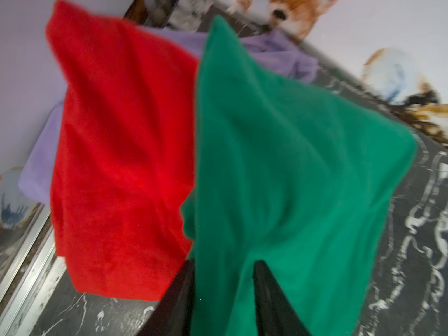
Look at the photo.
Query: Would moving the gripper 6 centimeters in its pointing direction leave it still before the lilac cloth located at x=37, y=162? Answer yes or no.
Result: Yes.
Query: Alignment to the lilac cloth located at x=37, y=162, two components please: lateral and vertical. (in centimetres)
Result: 17.2 centimeters to the left, 1.2 centimeters up.
